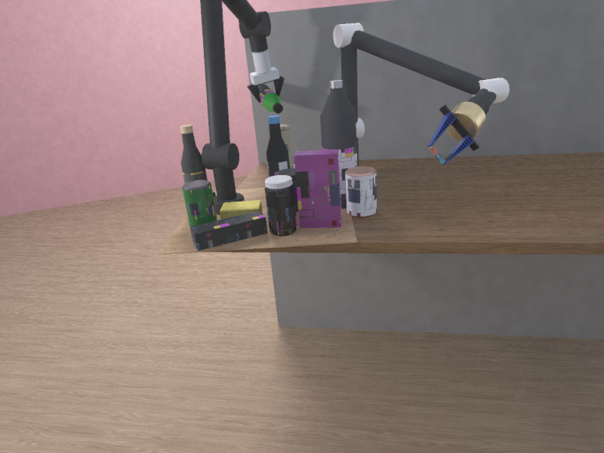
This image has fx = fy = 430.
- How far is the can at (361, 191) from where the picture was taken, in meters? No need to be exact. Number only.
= 1.01
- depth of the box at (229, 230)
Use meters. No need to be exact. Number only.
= 0.95
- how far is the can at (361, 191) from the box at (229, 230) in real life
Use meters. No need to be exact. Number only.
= 0.32
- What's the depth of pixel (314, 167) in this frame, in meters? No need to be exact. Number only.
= 0.95
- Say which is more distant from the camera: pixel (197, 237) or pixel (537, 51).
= pixel (537, 51)
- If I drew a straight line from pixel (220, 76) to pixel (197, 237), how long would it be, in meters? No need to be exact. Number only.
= 0.41
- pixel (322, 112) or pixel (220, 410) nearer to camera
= pixel (322, 112)
